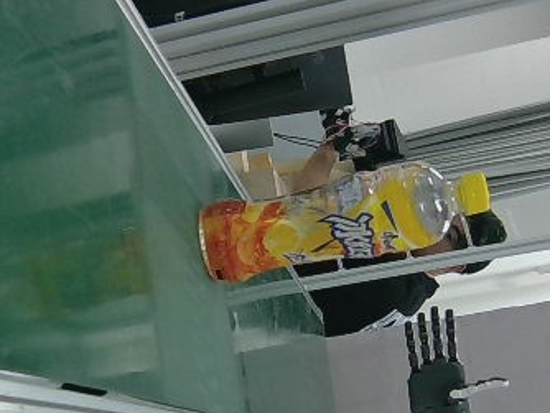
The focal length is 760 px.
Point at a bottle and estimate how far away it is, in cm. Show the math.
Location: (387, 209)
Opposite edges: (337, 180), (351, 257)
Span in the image = sqrt((351 - 337)^2 + (257 - 180)^2) = 78 px
True span ≈ 6.0 cm
Distance from the camera = focal length * true span / span in the image = 760 * 6.0 / 78 = 58.5 cm
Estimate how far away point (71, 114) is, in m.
0.348
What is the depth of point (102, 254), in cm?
35.9
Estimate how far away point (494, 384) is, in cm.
143.0
